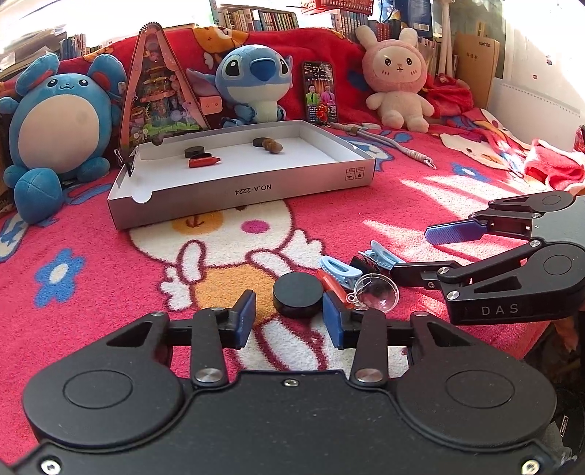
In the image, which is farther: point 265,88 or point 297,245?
point 265,88

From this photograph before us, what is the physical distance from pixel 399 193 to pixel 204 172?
0.252 m

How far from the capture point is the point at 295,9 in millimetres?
543

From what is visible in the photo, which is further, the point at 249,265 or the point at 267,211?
the point at 267,211

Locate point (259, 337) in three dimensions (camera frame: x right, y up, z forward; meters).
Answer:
(-0.019, -0.064, 0.153)

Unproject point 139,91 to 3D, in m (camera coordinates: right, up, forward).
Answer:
(-0.257, 0.238, 0.369)

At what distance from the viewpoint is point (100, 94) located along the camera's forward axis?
0.327m

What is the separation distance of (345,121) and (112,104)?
50.4 cm

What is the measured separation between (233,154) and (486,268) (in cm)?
37.8

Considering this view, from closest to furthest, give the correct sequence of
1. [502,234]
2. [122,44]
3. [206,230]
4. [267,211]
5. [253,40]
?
[502,234]
[206,230]
[267,211]
[122,44]
[253,40]

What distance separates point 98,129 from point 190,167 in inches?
7.18

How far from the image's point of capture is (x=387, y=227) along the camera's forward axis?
10.01 inches

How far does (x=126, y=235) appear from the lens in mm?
233

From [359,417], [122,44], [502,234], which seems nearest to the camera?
[359,417]

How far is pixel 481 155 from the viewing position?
0.458 meters

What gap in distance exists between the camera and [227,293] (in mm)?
180

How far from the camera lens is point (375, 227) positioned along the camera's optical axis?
25.4 cm

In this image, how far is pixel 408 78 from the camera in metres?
0.536

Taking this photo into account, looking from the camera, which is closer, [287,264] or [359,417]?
[359,417]

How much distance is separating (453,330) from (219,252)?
0.180 metres

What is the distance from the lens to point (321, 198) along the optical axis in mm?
296

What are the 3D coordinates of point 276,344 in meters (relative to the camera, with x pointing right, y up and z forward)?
(-0.008, -0.066, 0.149)

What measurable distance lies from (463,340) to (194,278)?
6.90 inches
